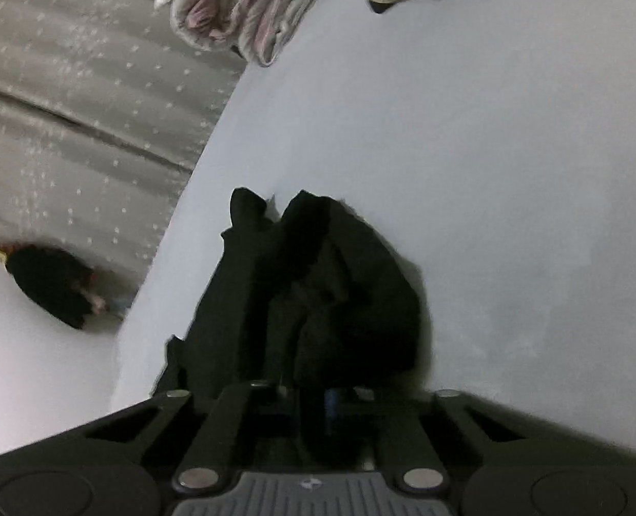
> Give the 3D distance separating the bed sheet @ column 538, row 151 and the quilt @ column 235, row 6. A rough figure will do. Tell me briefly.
That's roughly 774 mm.
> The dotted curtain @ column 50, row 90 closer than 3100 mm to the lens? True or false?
true
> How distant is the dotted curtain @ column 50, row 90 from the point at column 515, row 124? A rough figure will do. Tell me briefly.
Around 2641 mm.
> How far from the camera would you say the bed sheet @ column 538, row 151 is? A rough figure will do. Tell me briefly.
107 mm from the camera.
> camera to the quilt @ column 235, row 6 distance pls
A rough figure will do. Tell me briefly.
Close to 657 mm.
